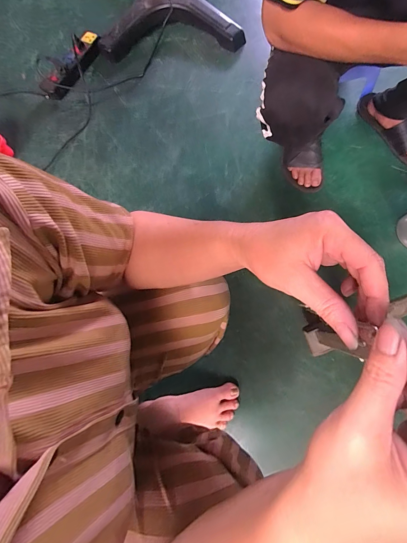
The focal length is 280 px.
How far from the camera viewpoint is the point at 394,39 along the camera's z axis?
26.4cm

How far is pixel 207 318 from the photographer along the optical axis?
39.3 centimetres

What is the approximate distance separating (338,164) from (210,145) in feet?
1.243

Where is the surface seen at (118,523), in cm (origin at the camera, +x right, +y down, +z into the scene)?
(-6.1, 19.2, 29.3)

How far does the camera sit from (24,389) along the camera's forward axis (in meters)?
0.216

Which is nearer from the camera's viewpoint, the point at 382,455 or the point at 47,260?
the point at 382,455

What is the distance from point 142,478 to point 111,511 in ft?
0.426

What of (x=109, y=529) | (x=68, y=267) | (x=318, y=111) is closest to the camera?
(x=68, y=267)

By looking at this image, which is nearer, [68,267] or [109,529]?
[68,267]

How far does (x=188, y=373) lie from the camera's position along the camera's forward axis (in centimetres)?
72.3

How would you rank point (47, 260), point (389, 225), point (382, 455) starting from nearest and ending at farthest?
point (382, 455)
point (47, 260)
point (389, 225)

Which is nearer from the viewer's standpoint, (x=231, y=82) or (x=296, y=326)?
(x=296, y=326)

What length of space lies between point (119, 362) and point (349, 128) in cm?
83.4

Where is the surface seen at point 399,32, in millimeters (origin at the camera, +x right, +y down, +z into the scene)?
(239, -290, 257)

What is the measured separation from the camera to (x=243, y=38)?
800 millimetres

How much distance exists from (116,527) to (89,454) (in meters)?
0.066

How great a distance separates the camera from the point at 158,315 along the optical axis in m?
0.397

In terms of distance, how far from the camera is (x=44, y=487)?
23.2cm

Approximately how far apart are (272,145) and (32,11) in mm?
974

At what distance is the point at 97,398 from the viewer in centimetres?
28.1

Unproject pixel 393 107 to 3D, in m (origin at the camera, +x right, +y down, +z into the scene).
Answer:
(0.513, -0.441, 0.616)

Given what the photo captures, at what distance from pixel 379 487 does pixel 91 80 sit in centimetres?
110.6

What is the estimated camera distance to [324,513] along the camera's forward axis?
0.536 ft
